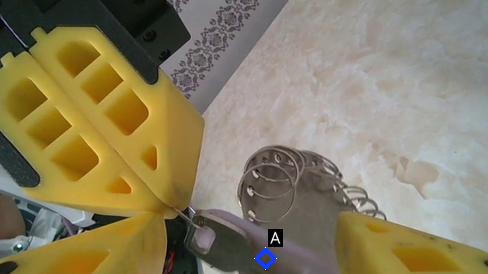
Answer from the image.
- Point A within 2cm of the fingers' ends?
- Yep.
